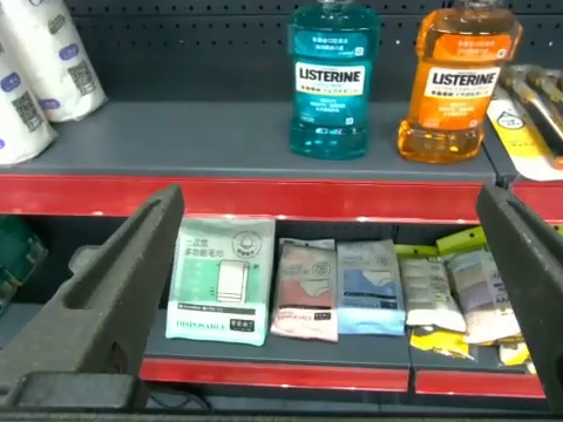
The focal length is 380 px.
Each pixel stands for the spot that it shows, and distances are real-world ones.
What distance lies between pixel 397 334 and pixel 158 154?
50.6 cm

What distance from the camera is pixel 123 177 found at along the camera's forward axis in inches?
14.70

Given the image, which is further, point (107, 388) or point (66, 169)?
point (66, 169)

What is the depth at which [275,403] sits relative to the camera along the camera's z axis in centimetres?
92.7

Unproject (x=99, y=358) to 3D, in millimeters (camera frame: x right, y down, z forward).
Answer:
(-34, 28, 74)

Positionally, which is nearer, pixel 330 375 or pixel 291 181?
pixel 291 181

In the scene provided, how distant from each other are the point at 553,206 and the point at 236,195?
295 millimetres

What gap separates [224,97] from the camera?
0.480 m

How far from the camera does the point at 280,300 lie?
2.238 feet

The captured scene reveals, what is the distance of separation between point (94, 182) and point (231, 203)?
13.2 cm

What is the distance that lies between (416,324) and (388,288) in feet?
0.247

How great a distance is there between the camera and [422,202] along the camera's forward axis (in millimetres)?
354

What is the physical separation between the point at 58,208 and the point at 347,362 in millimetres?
487

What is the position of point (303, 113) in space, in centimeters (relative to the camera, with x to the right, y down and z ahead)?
(2.0, -8.8, 34.3)

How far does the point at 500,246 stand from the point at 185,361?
2.114ft

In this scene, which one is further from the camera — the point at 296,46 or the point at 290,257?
the point at 290,257

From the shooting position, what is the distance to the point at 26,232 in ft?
2.613

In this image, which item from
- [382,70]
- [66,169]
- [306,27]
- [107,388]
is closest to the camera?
[107,388]

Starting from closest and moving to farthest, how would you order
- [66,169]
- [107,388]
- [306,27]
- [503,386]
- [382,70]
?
[107,388], [306,27], [66,169], [382,70], [503,386]

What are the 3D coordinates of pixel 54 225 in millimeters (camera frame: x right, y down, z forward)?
(-475, 30, 831)

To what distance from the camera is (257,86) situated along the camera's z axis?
1.623 feet

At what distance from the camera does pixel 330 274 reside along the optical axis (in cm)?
70.7

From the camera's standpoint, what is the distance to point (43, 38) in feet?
1.277
